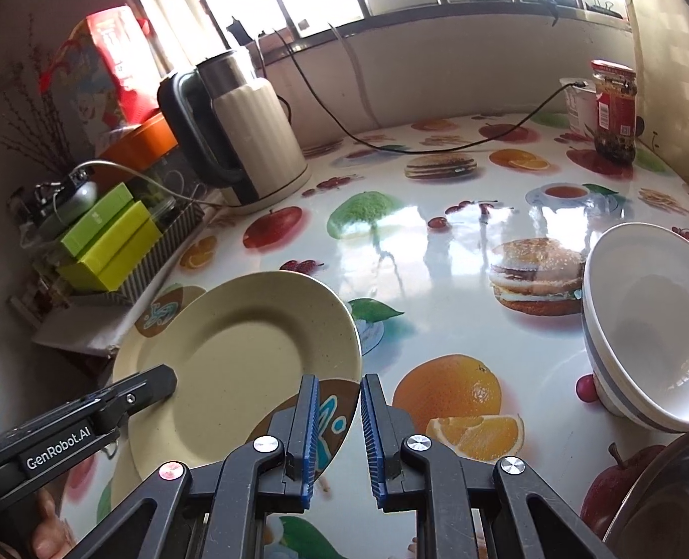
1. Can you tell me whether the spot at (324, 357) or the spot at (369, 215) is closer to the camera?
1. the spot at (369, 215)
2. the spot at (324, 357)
2
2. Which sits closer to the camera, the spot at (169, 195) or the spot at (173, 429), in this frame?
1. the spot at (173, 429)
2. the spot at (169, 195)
1
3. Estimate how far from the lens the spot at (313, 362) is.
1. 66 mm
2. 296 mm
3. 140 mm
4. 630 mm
3
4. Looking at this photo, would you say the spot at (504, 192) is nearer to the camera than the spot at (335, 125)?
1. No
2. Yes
2
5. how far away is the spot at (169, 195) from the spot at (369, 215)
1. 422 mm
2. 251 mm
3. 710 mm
1
